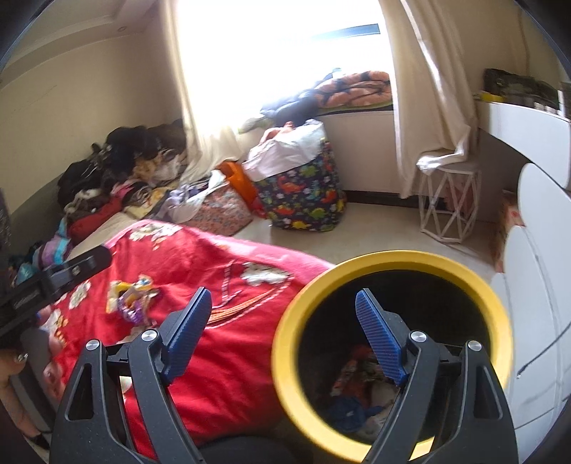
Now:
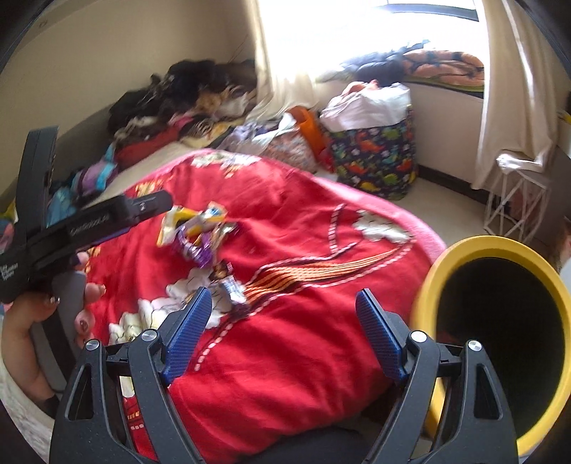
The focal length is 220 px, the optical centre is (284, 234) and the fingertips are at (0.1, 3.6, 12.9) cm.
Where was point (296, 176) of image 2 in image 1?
[200, 243]
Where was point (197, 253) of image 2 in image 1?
[132, 316]
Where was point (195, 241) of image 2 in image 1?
[130, 307]
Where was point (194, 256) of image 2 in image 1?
[131, 318]
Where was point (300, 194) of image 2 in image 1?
[203, 258]
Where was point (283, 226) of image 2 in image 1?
[192, 286]
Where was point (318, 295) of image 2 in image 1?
[208, 334]
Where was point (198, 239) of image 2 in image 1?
[133, 305]
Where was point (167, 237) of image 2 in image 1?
[113, 306]
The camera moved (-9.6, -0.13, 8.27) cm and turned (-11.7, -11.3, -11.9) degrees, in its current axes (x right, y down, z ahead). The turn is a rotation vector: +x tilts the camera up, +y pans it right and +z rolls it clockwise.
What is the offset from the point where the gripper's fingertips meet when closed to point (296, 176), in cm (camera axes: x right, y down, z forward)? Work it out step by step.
Same point in image 1: (200, 243)
Lens distortion: too large to triangulate
Depth by eye ~ 35.7 cm
Right of the camera ~ 2.0 cm
Down from the camera ~ -9.6 cm
From the fingertips = (right, down, depth) - fingertips = (2.0, -9.6, 35.7) - (0.1, 3.6, 12.9) = (1.9, -13.2, 22.8) cm
Would closing now pinch that exact spot? no
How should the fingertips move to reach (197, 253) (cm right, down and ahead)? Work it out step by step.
Same point in image 1: (132, 316)
Lens distortion: too large to triangulate
Depth by eye ~ 25.8 cm
Right of the camera ~ -10.8 cm
Down from the camera ~ 2.4 cm
From the fingertips = (right, down, depth) - fingertips = (-10.8, 2.4, 25.8) - (0.1, 3.6, 12.9) = (-10.9, -1.2, 12.9) cm
Would closing now pinch that exact spot? no
